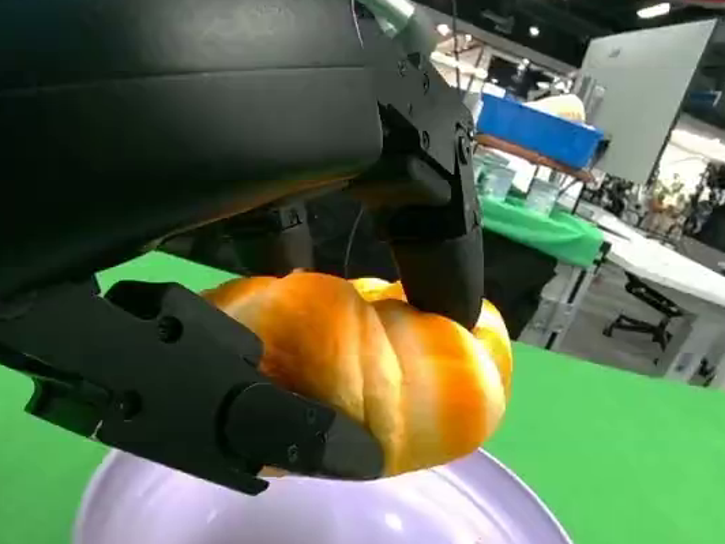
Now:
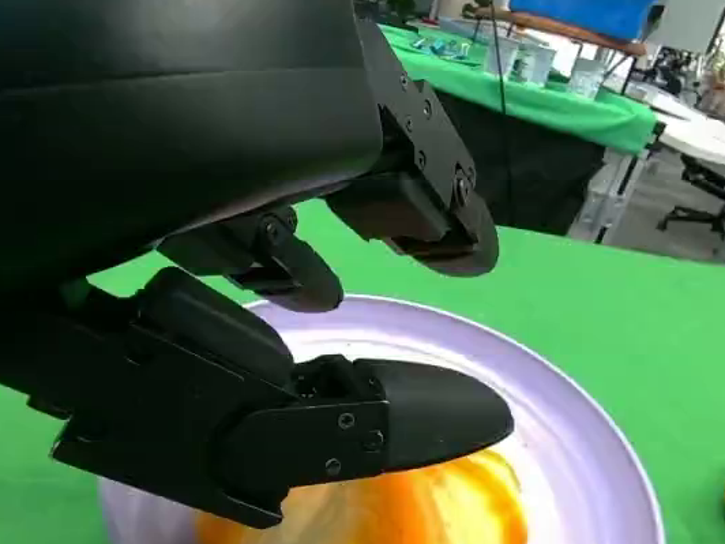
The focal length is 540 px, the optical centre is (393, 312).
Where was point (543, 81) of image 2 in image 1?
[503, 195]
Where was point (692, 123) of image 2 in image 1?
[634, 242]
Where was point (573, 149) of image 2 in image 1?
[528, 259]
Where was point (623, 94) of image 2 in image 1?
[574, 213]
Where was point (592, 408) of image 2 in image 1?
[542, 511]
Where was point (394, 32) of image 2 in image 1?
hidden
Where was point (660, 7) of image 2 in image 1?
[606, 142]
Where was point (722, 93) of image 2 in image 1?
[661, 216]
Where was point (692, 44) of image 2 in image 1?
[634, 175]
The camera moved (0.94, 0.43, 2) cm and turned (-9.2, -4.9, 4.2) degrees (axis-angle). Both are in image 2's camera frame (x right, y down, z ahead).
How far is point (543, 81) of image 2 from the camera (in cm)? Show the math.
Same point in image 1: (503, 195)
Lens distortion: small
With the camera's turn undone = (503, 195) rotated by (9.2, 4.9, -4.2) degrees = (546, 86)
Disparity in y = 86 - 81 = 5 px, too small to triangulate
Depth ~ 87.3 cm
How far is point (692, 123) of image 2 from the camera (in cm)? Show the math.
Same point in image 1: (634, 242)
Lens distortion: small
With the camera's turn undone = (634, 242) rotated by (9.2, 4.9, -4.2) degrees = (693, 125)
Disparity in y = 125 - 123 = 2 px, too small to triangulate
Depth ~ 120.9 cm
